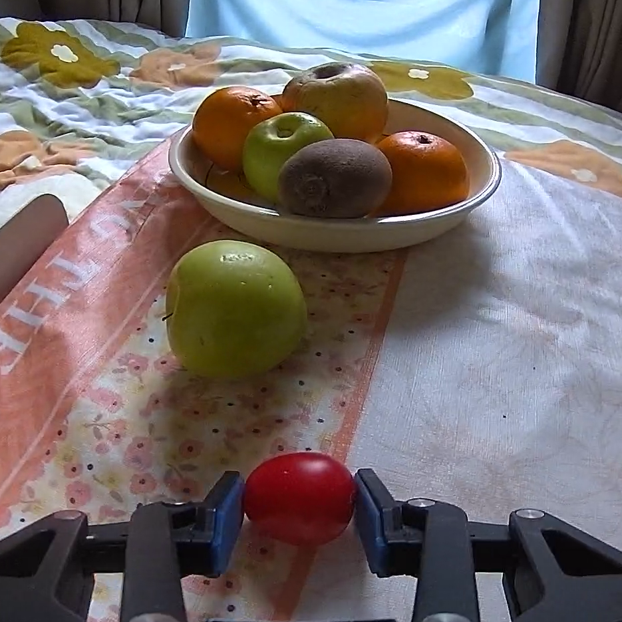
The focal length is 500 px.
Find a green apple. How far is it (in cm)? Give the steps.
Location: (234, 301)
Edges: (166, 309), (306, 309)
Size in pixels = 306 - 166 = 140 px
Actual size ~ 5.3 cm
Depth = focal length * actual size / size in pixels = 500 * 5.3 / 140 = 18.9 cm
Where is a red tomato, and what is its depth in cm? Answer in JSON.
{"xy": [301, 495], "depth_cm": 13.6}
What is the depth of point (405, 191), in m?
0.242
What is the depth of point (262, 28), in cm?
133.2
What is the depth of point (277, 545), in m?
0.156
